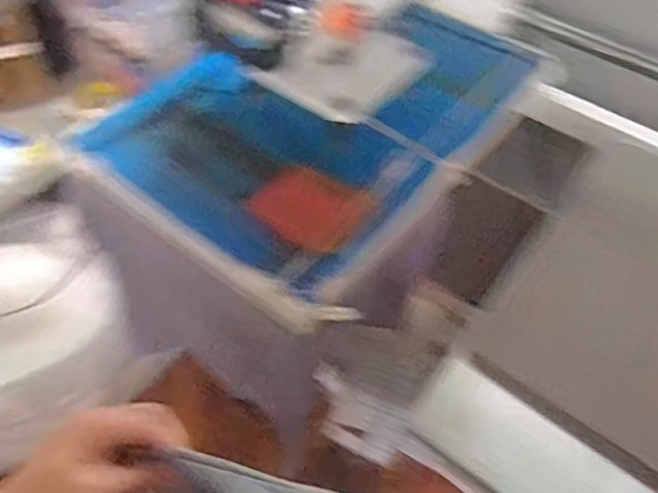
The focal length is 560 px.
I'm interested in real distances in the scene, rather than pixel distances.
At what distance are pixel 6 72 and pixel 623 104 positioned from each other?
1119 mm

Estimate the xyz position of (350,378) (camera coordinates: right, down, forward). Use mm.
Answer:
(49, 312, 1324)

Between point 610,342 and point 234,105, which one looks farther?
point 610,342

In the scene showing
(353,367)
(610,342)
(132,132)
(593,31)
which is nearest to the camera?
(132,132)

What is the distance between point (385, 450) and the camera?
1.325 meters

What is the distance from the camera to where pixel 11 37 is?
3.336 ft

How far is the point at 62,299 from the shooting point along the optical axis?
3.900 ft

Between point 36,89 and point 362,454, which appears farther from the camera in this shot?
point 362,454

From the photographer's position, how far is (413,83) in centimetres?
77.0

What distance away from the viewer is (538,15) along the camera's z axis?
0.978 metres

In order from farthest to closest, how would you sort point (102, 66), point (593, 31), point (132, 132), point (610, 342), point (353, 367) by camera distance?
point (353, 367) > point (102, 66) > point (593, 31) > point (610, 342) > point (132, 132)

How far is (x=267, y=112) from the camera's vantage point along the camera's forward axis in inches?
28.74

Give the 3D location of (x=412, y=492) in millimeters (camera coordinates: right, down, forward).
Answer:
(193, 571, 1315)

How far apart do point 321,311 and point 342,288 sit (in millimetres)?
40

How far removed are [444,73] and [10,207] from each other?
2.561 ft

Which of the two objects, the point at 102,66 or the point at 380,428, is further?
the point at 380,428

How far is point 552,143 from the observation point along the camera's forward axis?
0.930 meters

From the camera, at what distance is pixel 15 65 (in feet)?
3.483

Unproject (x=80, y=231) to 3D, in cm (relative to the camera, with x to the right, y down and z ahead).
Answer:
(-52.6, -3.1, 115.5)

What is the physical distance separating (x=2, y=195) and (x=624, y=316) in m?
1.022

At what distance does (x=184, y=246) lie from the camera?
0.633 m

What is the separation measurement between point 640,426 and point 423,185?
442 millimetres

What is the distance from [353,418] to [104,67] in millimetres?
946
